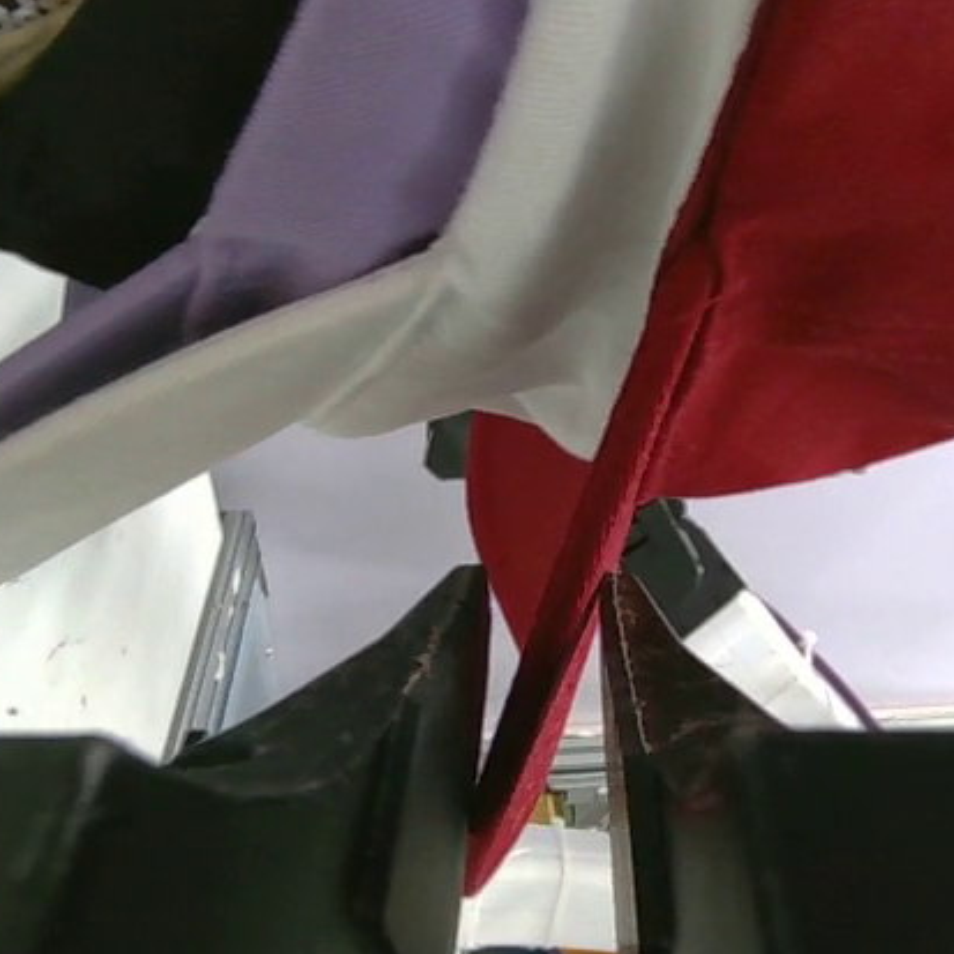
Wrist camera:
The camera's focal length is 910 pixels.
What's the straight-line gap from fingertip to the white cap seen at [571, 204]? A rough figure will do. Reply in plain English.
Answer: Measured at the fingertips, my distance to the white cap seen at [571, 204] is 0.07 m.
